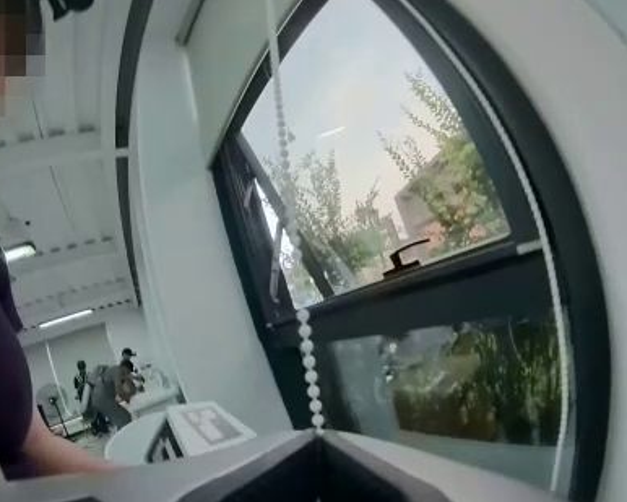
deeper object, the surface at 444,296 vs the surface at 249,247	The surface at 249,247
the surface at 479,104 depth estimate	26.2 cm
the surface at 364,327 distance from viewpoint	45.5 cm
the surface at 164,315 z-depth	60.3 cm
distance from the surface at 449,268 to the surface at 444,296	4.5 cm
additional distance the surface at 244,309 beyond the surface at 449,268	41.8 cm
